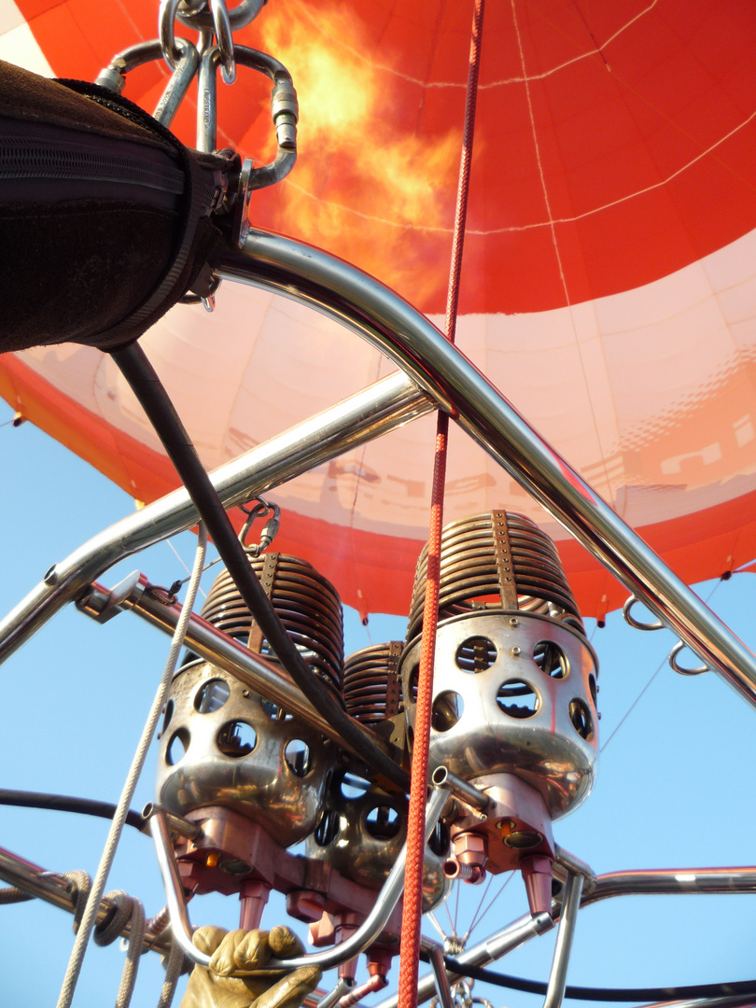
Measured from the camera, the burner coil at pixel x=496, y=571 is 2.31 meters away.
